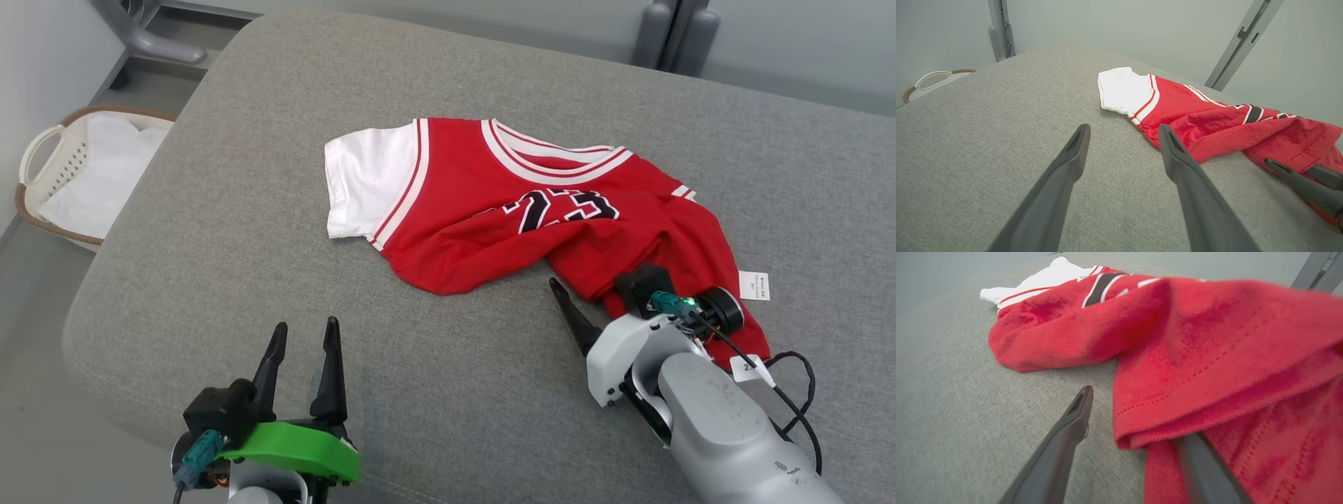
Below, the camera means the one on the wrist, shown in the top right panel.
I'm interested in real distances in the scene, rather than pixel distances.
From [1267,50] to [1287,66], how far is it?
0.099 meters

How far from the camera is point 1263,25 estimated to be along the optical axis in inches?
21.51

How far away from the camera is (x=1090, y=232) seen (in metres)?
0.150

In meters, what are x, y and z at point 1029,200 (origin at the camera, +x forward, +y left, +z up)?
(0.060, 0.032, -0.029)

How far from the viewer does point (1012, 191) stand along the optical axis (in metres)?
0.159

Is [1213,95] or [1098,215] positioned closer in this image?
[1098,215]

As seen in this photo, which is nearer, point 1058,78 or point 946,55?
point 1058,78

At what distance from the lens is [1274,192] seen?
0.209m

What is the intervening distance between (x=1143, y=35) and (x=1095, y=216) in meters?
0.684

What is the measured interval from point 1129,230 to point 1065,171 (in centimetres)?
12.0

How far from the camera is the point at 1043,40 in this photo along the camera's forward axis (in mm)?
817

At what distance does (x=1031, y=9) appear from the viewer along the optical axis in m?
0.743

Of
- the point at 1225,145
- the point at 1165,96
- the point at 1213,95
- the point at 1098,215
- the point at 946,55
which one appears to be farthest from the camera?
the point at 946,55

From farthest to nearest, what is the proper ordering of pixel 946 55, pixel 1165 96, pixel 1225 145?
pixel 946 55, pixel 1165 96, pixel 1225 145

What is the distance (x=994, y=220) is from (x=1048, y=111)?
13.5 cm

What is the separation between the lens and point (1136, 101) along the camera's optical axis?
264mm

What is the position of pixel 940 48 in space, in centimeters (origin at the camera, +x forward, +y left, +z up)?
(54.2, 60.8, 24.5)

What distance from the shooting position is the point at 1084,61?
0.373 metres

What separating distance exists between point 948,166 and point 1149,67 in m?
0.416

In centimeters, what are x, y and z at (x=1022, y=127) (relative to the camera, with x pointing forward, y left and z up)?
(20.8, 12.0, -0.9)

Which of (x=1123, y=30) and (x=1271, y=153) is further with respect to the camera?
(x=1123, y=30)

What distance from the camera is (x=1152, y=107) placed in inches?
9.92

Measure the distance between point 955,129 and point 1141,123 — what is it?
0.226 meters
